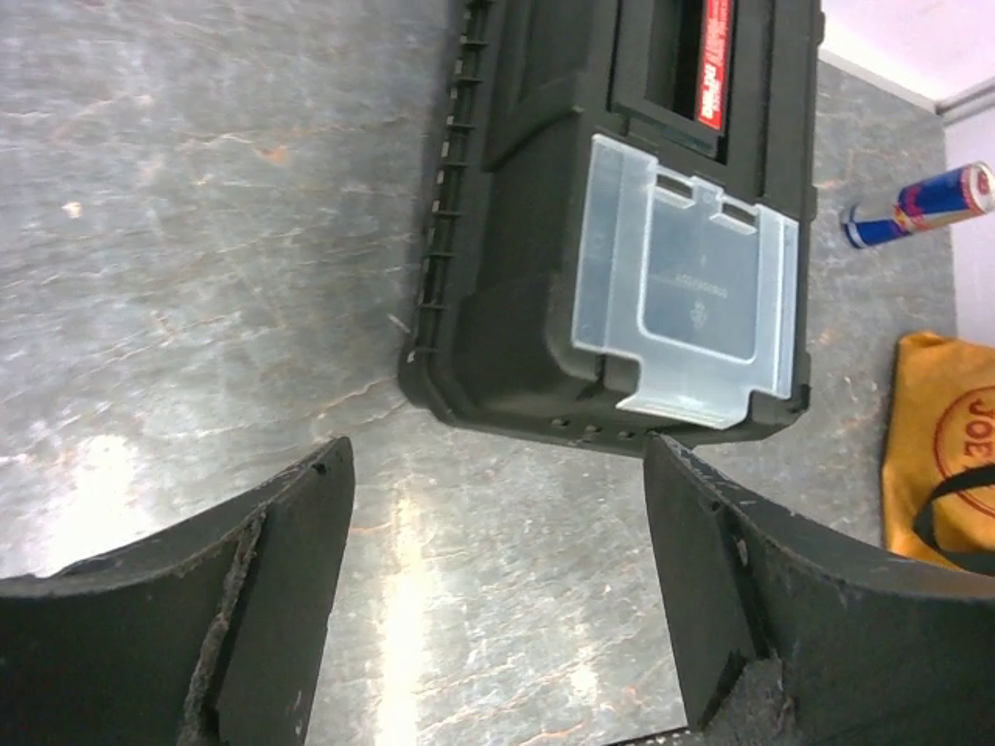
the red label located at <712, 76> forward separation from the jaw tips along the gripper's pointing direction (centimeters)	25
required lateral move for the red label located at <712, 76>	right
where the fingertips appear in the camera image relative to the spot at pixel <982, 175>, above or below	below
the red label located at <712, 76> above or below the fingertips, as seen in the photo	above
